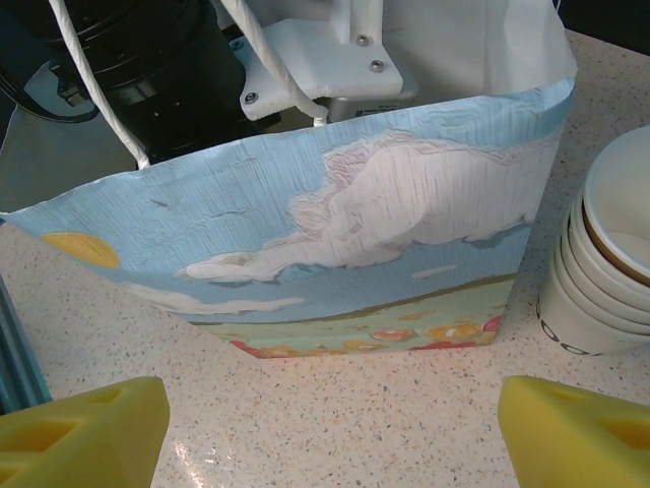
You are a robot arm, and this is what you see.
1. Along the hand's own axes, what displacement gets it to the bag at column 371, row 233 (cm)? Round it. Leave out the unit. Positive means right and down and forward.
[2, -1, 7]
2. Teleop check — nudging the hand 9 cm forward, would it still be short of the white cup at column 581, row 334?
yes
3. How far to the side of the end effector does the white cup at column 581, row 334 lie (cm)? Round it. Leave out the unit. Count right as positive.
16
